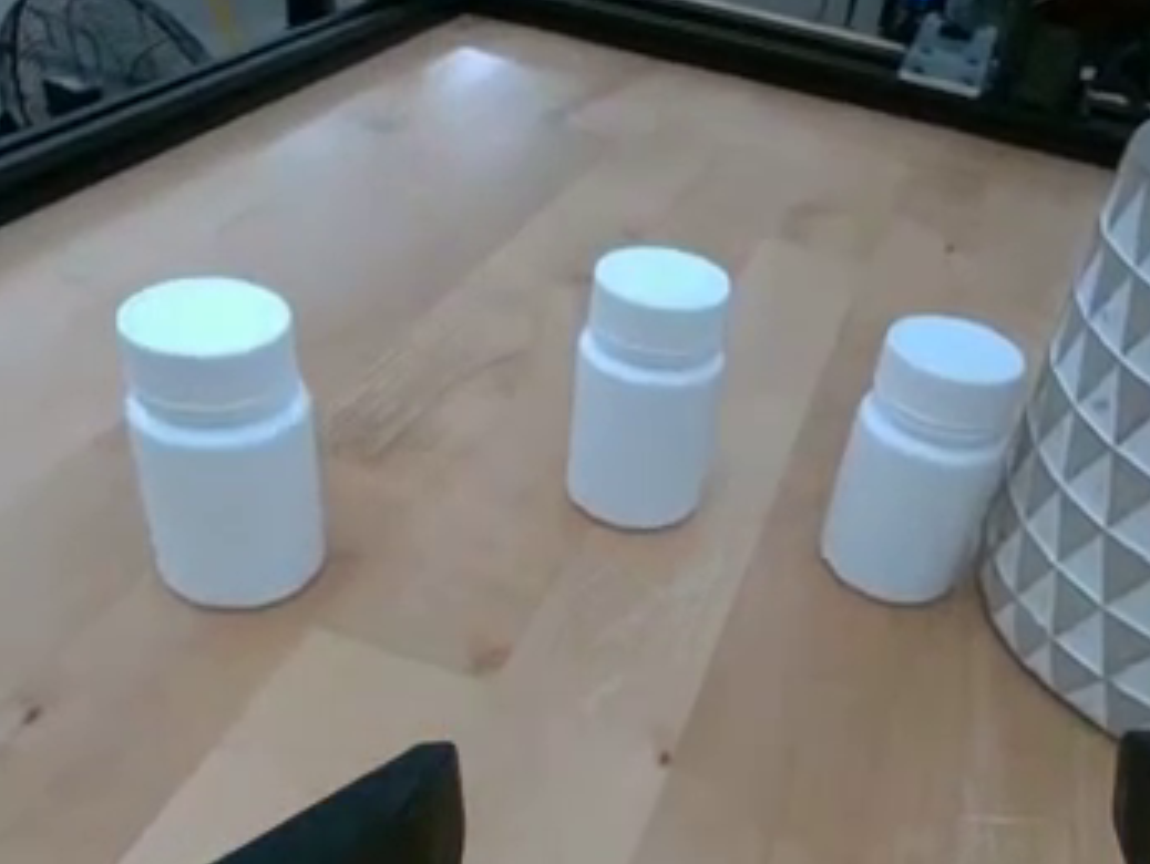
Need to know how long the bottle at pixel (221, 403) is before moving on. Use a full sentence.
End to end, the bottle at pixel (221, 403) spans about 77 mm.
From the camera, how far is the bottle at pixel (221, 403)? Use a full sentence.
Looking through the camera, the bottle at pixel (221, 403) is about 228 mm away.
